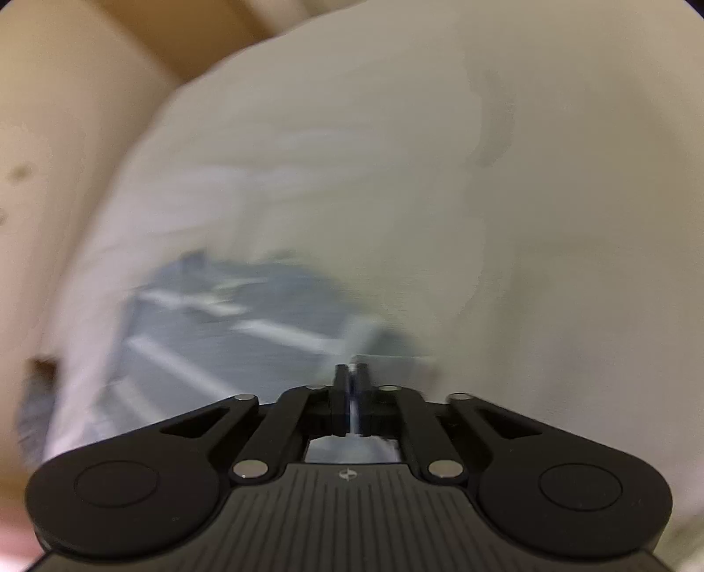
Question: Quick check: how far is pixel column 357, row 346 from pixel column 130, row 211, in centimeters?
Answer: 71.0 centimeters

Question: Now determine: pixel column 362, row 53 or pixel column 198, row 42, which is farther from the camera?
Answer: pixel column 198, row 42

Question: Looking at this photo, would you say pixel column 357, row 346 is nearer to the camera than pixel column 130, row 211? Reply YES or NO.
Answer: YES

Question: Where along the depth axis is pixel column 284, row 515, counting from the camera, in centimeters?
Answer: 4.7 centimeters

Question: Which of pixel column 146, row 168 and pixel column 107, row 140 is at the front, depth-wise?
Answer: pixel column 146, row 168

